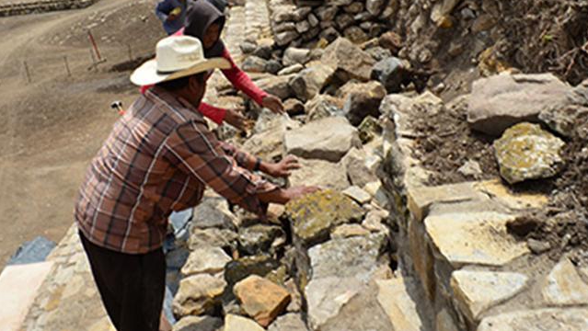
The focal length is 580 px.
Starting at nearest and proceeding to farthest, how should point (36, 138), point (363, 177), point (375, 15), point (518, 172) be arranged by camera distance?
point (518, 172) → point (363, 177) → point (375, 15) → point (36, 138)

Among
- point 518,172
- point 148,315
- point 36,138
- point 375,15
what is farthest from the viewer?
point 36,138

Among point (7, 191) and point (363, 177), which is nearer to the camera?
point (363, 177)

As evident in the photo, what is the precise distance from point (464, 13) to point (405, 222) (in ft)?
11.7

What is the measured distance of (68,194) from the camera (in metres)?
8.95

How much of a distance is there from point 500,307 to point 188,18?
2.21m

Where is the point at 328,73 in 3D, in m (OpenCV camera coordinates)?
(0.38, -0.99, 6.21)

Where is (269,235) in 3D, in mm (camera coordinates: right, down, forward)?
(-165, 468, 3840)

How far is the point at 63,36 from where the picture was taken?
764 inches

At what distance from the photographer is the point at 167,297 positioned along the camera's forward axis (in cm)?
443

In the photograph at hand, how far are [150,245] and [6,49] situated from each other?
1857 centimetres

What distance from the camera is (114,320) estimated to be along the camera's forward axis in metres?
3.18

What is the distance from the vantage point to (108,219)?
273cm

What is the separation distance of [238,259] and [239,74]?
142cm

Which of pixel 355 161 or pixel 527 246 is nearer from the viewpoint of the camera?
pixel 527 246

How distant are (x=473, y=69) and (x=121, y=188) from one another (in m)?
3.65

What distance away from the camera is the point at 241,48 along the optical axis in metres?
8.82

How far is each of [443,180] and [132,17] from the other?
19325mm

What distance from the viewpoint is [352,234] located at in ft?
10.5

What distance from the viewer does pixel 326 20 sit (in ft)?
26.6

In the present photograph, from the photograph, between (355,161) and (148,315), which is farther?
(355,161)

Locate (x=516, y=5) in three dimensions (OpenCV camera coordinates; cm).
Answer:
(178, -127, 461)

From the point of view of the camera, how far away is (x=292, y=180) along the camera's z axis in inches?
159
